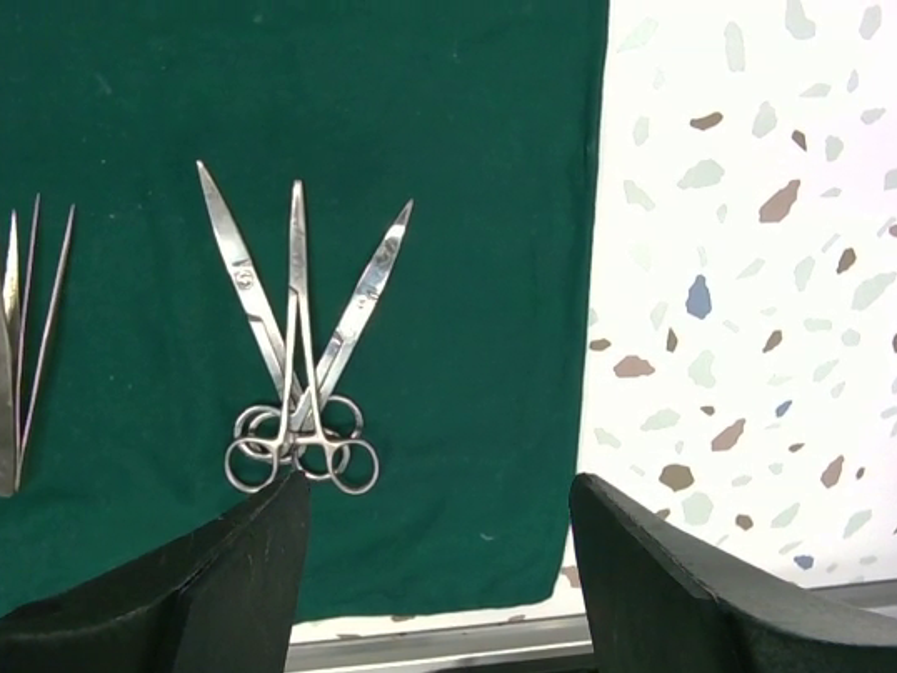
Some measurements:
The silver scissors at [300, 428]: still ahead of the fingertips after they advance 3 inches in the direction they face?
A. Yes B. No
A
Is the silver scissors at [300, 428] left or right of the robot hand?
A. right B. left
B
